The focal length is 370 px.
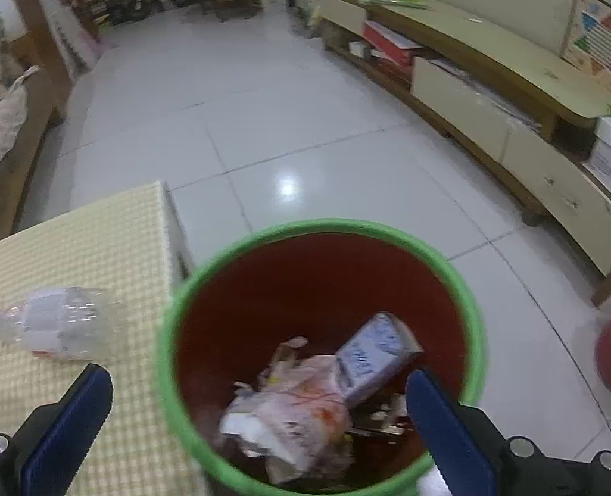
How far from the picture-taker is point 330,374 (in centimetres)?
34.6

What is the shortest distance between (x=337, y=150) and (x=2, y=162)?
43.69 inches

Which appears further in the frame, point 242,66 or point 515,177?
point 242,66

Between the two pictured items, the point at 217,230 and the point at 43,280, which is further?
the point at 217,230

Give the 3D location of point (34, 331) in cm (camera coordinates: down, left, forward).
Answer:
(6.9, 22.6, 24.0)

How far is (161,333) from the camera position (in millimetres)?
254

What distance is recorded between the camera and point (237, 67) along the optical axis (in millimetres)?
1756

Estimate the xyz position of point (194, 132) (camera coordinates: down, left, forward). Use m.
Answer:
(-0.455, 0.421, 1.330)

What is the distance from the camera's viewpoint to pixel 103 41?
2.80m

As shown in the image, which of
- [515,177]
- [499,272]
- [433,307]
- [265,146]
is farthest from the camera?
[265,146]

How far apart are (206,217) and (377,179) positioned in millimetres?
518

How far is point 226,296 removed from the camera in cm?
32.4

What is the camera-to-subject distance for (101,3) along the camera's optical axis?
297.6cm

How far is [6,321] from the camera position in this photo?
0.28 m

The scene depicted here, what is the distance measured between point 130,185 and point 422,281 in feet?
3.66

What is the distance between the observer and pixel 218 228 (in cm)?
97.9

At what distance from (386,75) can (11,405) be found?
1590 millimetres

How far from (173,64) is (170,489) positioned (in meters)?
2.26

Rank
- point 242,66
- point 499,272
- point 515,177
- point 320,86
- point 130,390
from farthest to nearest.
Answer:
point 242,66 > point 320,86 > point 515,177 > point 499,272 > point 130,390

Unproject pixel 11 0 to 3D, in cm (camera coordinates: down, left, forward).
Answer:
(-131.2, 141.3, 106.5)

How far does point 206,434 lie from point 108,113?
1824 mm

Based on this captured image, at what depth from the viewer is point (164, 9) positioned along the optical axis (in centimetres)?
331.1

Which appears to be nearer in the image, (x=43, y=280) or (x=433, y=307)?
(x=433, y=307)
